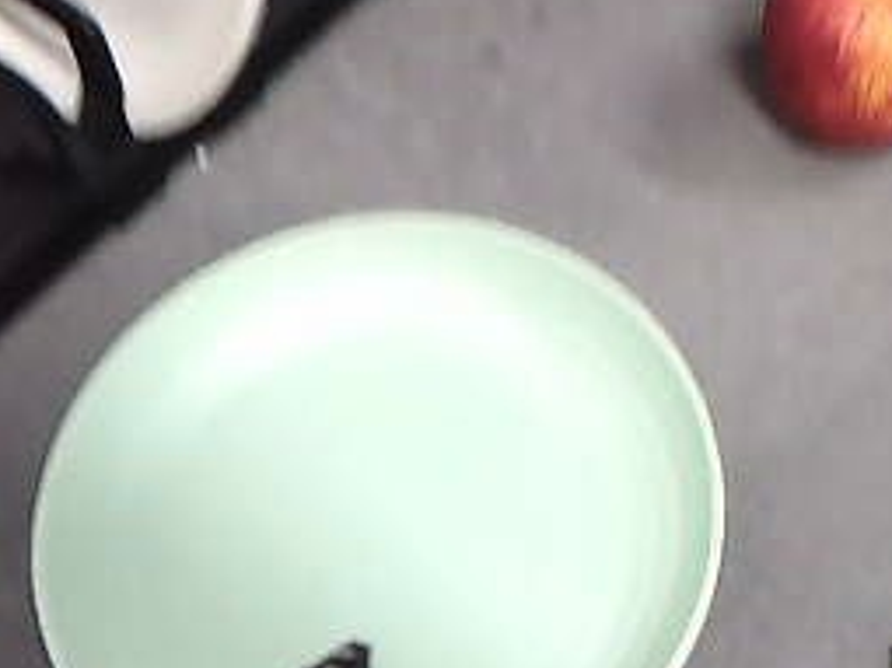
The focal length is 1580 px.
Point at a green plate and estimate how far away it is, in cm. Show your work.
Pixel: (418, 438)
Edges: (69, 418), (698, 622)
Size in pixels = √((698 - 69)² + (622 - 418)²) = 661 px
True size ≈ 19.8 cm
Depth = focal length × true size / size in pixels = 1580 × 19.8 / 661 = 47.3 cm
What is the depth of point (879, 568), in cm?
47.8
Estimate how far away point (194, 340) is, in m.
0.498
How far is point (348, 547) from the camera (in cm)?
47.9
